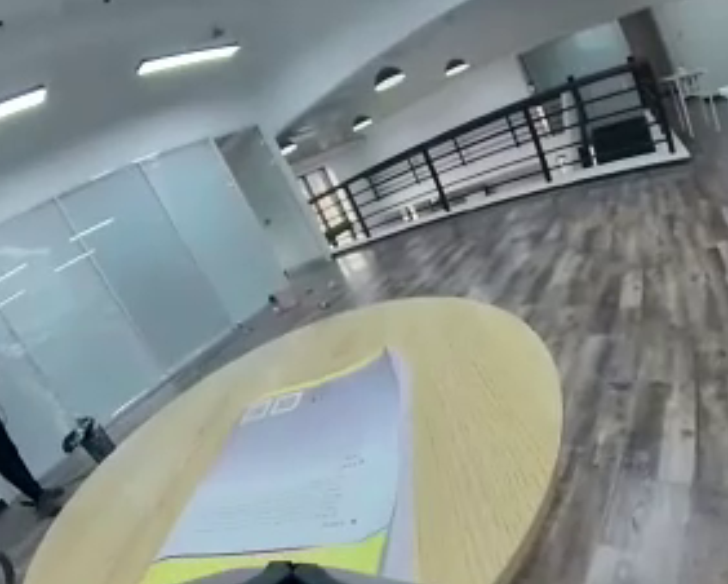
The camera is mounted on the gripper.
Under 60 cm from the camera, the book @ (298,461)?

yes

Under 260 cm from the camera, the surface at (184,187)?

no

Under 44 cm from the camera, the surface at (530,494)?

yes

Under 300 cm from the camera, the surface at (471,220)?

no

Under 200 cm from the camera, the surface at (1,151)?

no

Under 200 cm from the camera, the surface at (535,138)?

no

